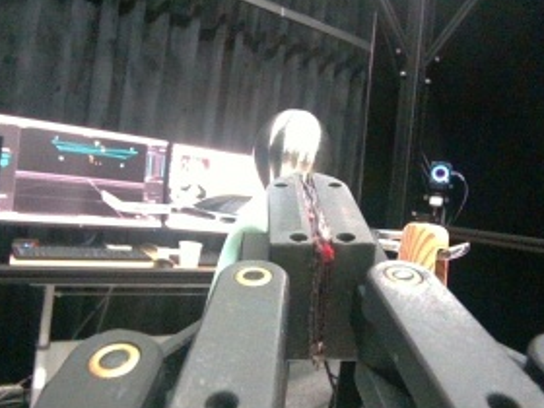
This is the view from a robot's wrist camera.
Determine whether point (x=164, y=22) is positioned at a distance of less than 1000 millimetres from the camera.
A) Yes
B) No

B)

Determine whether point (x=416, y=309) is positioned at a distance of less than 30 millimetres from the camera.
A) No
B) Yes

A)

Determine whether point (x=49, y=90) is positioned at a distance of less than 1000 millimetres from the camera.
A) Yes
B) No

B)

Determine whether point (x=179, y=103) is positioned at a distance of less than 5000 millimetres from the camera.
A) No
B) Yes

B)

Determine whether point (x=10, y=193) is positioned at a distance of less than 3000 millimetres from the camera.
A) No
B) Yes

B)

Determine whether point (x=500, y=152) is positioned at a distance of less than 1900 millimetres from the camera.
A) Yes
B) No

A)

